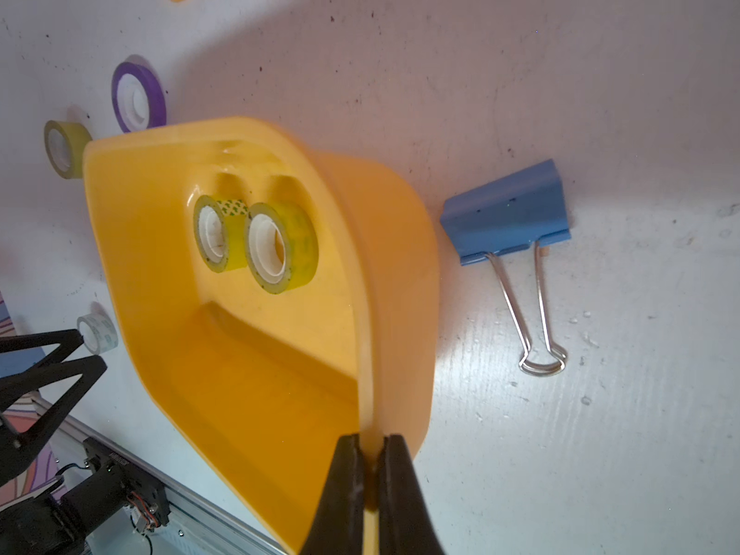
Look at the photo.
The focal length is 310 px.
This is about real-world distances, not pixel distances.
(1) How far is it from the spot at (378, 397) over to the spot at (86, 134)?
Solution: 0.369 metres
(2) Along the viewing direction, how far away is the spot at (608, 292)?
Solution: 0.141 metres
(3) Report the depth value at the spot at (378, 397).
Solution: 0.083 metres
